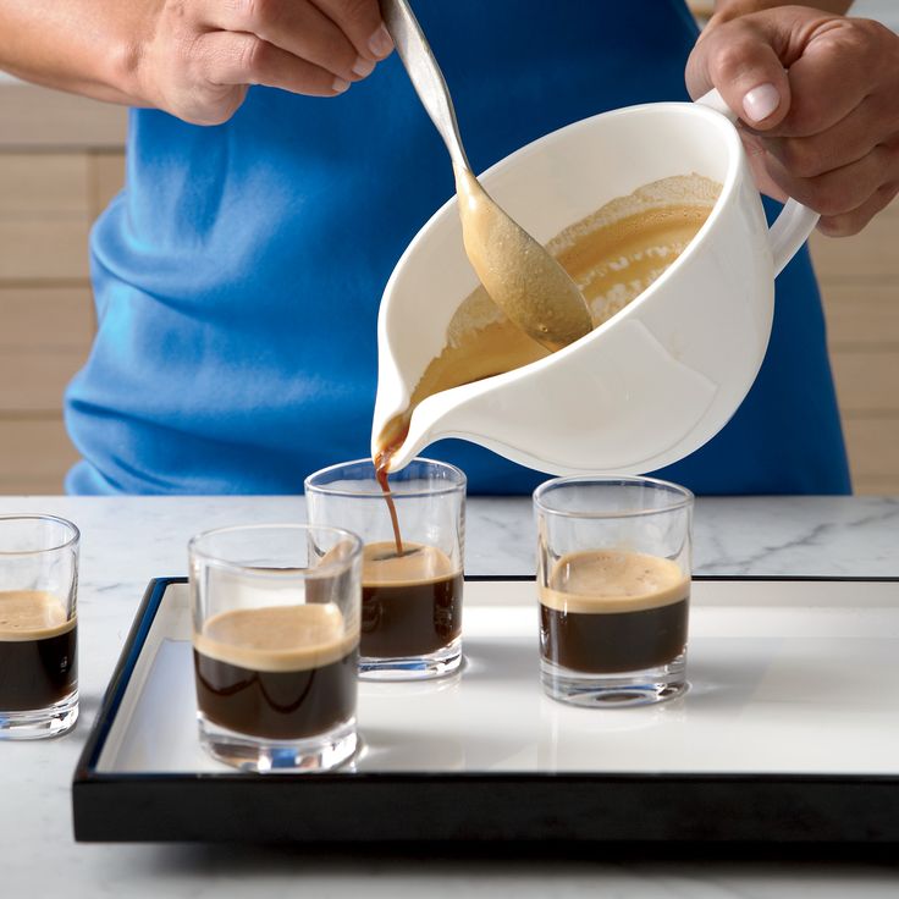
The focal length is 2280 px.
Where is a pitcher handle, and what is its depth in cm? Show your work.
Location: (792, 210)
Endpoints: (713, 88), (797, 252)
Size in the image = sqrt((797 - 713)^2 + (252 - 88)^2) = 184 px
Actual size: about 6.9 cm
Distance = focal length * actual size / size in the image = 2280 * 6.9 / 184 = 85.5 cm
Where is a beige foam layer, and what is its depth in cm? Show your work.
Location: (277, 638)
Endpoints: (193, 639), (358, 635)
Size in the image = sqrt((358 - 193)^2 + (639 - 635)^2) = 165 px
Actual size: about 5.8 cm
Distance = focal length * actual size / size in the image = 2280 * 5.8 / 165 = 80.1 cm
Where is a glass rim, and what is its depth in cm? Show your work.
Location: (270, 572)
Endpoints: (187, 547), (362, 550)
Size in the image = sqrt((362 - 187)^2 + (550 - 547)^2) = 175 px
Actual size: about 6.1 cm
Distance = focal length * actual size / size in the image = 2280 * 6.1 / 175 = 79.5 cm
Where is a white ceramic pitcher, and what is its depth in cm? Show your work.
Location: (632, 352)
Endpoints: (390, 469), (756, 191)
Size in the image = sqrt((756 - 390)^2 + (469 - 191)^2) = 460 px
Actual size: about 16.3 cm
Distance = focal length * actual size / size in the image = 2280 * 16.3 / 460 = 80.8 cm
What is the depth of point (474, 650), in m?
0.911
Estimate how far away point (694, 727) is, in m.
0.825
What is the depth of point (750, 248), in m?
0.801
